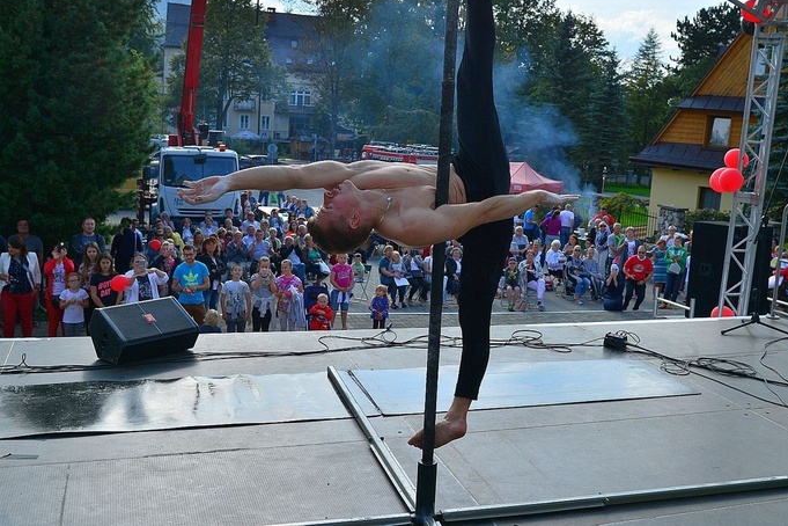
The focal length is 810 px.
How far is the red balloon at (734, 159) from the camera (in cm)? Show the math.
Edge pixels: (723, 158), (749, 158)
Real size ≈ 31.8 cm
Size in pixels = 749 - 723 = 26 px
Depth = focal length * real size / size in pixels = 810 * 31.8 / 26 = 990.7 cm
